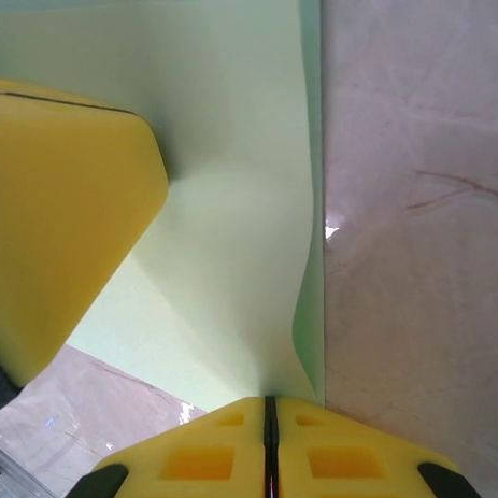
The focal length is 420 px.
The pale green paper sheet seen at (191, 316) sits 2.9 cm from the gripper's fingertips.
